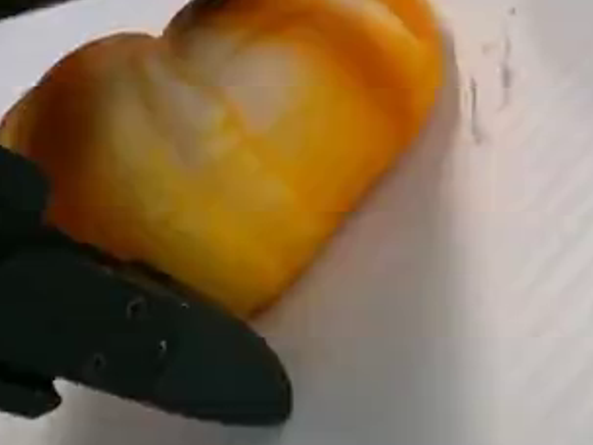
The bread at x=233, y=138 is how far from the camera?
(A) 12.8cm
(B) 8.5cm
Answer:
(A) 12.8cm
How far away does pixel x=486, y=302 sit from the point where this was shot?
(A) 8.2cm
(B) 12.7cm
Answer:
(B) 12.7cm
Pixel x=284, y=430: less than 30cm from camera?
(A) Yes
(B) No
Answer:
(A) Yes
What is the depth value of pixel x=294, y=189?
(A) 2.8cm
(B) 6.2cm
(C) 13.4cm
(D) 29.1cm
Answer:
(C) 13.4cm
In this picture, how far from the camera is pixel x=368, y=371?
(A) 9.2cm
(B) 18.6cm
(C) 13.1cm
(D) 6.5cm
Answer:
(C) 13.1cm
